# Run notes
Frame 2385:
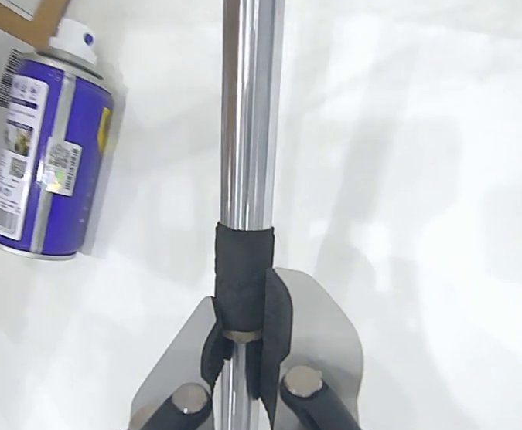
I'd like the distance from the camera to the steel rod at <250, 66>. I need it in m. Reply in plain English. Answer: It's 0.098 metres away.
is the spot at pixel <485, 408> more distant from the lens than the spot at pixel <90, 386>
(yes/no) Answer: no
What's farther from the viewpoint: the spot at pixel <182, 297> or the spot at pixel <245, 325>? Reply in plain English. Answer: The spot at pixel <182, 297> is the farther one.
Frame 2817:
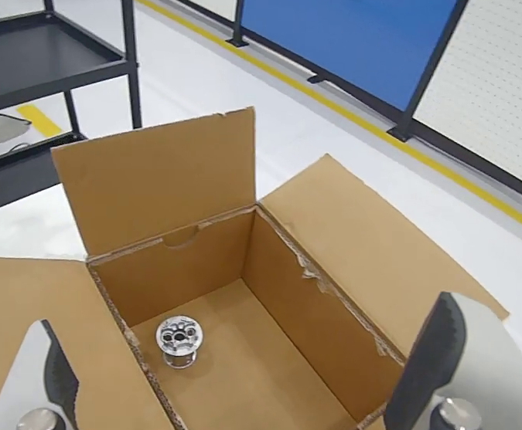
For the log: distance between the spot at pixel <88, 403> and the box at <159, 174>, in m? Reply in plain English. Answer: Straight line: 0.242 metres.
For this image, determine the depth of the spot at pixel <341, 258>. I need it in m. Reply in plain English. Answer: Looks like 0.434 metres.
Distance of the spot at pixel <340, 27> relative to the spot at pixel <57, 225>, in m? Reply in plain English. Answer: Roughly 2.364 metres.
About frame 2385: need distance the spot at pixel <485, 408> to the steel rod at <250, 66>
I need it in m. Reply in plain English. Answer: About 0.156 metres.
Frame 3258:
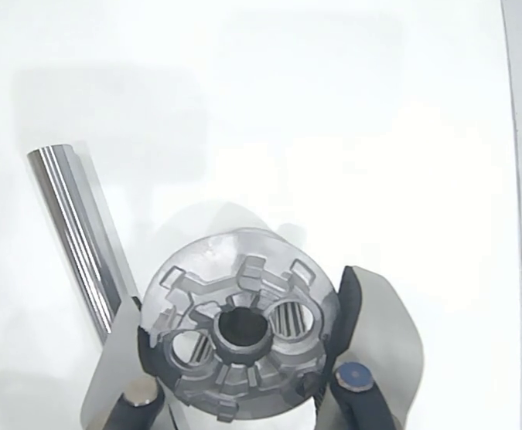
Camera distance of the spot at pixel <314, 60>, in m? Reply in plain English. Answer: Close to 0.154 metres.
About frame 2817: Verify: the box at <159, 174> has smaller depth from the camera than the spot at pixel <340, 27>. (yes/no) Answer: yes
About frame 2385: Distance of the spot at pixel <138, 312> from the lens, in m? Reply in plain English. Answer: I'd estimate 0.208 metres.
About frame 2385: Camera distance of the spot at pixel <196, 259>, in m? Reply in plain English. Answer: That's 0.196 metres.
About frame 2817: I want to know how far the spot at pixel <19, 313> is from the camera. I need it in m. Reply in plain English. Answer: About 0.304 metres.
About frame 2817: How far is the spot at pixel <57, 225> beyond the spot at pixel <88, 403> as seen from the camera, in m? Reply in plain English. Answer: 0.363 metres, approximately.
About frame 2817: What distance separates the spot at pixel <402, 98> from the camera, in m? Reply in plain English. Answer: Maybe 2.434 metres.
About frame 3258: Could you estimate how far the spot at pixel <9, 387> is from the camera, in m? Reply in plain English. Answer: It's about 0.153 metres away.
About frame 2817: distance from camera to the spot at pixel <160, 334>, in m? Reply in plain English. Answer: 0.459 metres.
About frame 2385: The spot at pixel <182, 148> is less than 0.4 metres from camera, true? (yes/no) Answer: yes
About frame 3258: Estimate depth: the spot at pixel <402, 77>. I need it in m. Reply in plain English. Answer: It's roughly 0.158 metres from the lens.
